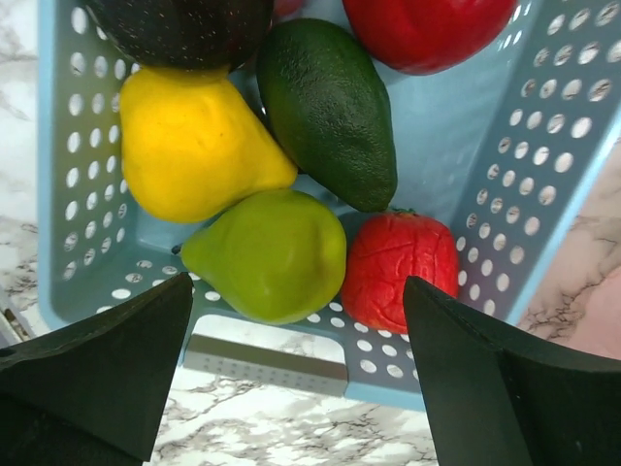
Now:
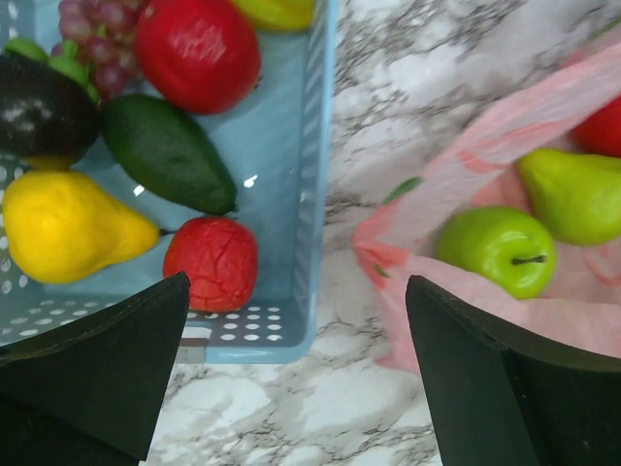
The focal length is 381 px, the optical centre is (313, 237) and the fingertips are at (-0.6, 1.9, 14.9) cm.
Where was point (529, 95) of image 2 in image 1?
out of view
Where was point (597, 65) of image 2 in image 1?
out of view
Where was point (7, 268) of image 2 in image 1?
[110, 197]
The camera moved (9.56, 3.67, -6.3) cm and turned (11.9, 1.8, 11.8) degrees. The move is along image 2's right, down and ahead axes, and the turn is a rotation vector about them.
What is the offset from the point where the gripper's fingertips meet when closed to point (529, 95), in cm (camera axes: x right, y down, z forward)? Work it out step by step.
In image 1: out of view, so can't triangulate
Estimated depth ~ 17.6 cm
Right of the camera = (x - centre x) * depth / focal length = (529 - 313) * 17.6 / 381 = 10.0 cm
Down from the camera = (y - centre y) * depth / focal length = (95 - 237) * 17.6 / 381 = -6.6 cm
Offset = (right, down, depth) - fingertips = (10.0, -6.6, 17.6) - (-0.6, 1.9, 14.9) = (10.6, -8.5, 2.7) cm
If I closed now, would that point be between the fingertips? no
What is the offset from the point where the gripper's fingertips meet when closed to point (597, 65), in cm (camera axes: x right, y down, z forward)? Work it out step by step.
In image 1: out of view, so can't triangulate
Estimated depth ~ 16.7 cm
Right of the camera ~ 12.6 cm
Down from the camera ~ -7.6 cm
Offset = (right, down, depth) - fingertips = (12.6, -7.6, 16.7) - (-0.6, 1.9, 14.9) = (13.2, -9.5, 1.8) cm
If I closed now, would that point be between the fingertips? no
